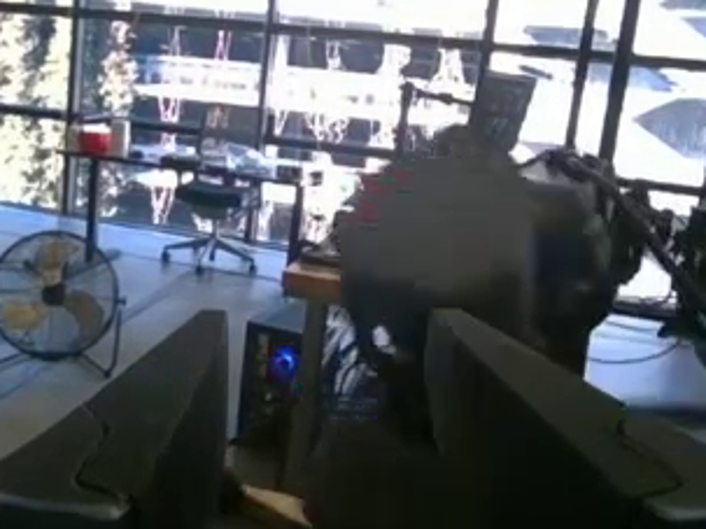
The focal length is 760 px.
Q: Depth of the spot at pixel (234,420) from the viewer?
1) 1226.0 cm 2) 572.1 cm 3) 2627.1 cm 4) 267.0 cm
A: 4
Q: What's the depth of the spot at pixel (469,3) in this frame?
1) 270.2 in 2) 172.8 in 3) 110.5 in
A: 2
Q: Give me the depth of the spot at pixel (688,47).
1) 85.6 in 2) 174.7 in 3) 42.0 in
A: 2
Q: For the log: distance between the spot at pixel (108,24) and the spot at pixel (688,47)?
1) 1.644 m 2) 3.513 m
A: 2
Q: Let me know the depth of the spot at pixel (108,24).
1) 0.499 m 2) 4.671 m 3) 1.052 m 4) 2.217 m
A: 2
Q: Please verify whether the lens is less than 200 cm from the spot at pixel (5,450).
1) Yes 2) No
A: 2
